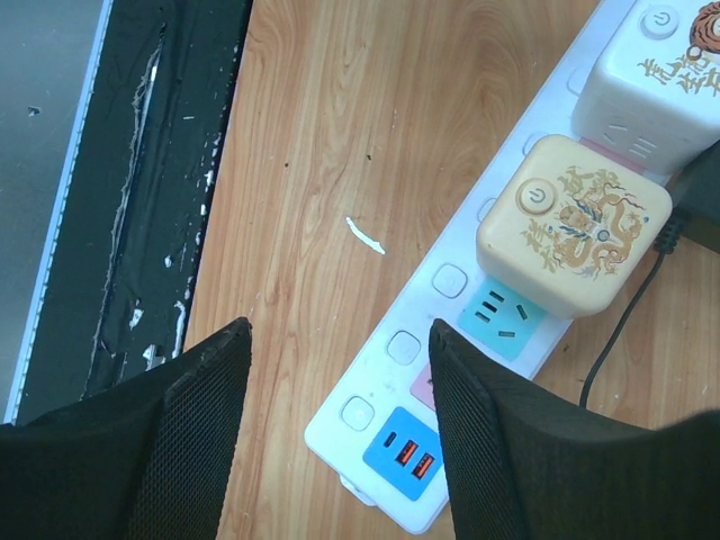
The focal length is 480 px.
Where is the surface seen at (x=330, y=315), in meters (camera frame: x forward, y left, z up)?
(0.296, 0.018, -0.028)

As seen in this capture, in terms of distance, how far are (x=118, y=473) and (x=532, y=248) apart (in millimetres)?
159

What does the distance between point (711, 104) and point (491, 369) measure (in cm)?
15.5

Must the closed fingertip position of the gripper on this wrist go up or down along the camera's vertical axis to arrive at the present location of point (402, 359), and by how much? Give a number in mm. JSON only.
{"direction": "down", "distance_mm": 27}

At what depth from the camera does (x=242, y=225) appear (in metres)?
0.321

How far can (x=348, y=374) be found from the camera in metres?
0.256

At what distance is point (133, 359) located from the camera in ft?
1.067

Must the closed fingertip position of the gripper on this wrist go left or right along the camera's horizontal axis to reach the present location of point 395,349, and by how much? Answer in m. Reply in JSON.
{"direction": "right", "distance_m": 0.025}

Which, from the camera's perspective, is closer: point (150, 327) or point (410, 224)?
point (410, 224)

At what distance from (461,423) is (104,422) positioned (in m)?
0.065

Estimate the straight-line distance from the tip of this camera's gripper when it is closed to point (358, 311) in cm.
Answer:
14.3

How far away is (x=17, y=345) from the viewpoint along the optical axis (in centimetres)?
34.8

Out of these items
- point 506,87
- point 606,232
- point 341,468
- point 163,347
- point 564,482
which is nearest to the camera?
point 564,482

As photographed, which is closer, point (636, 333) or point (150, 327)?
point (636, 333)

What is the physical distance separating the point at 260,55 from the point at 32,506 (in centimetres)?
33.8

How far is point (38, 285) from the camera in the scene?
35.2cm

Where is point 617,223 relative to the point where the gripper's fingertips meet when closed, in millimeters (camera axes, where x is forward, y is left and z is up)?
(30, -102, 36)

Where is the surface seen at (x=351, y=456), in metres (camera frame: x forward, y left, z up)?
(0.248, 0.004, -0.095)

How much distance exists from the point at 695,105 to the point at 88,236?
1.198 feet

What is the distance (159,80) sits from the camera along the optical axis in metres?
0.356

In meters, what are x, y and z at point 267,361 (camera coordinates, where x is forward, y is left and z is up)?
(0.301, 0.058, -0.057)

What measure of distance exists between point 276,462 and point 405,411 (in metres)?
0.096

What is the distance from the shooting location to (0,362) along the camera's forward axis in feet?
1.146

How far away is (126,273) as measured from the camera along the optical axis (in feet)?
1.104

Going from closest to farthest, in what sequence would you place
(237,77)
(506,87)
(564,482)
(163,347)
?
(564,482), (506,87), (163,347), (237,77)

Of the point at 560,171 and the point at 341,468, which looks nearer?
the point at 560,171

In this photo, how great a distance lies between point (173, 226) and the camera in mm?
335
